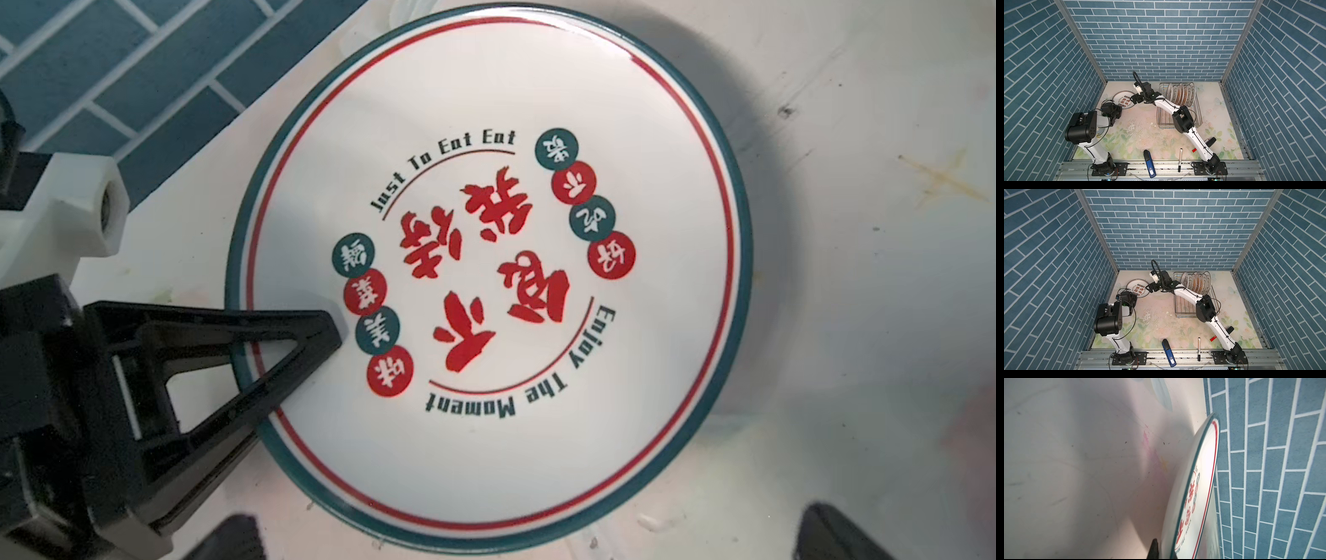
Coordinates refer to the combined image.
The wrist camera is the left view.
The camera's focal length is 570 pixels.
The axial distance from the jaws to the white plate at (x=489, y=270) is 5 in.
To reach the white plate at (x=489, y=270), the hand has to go left.
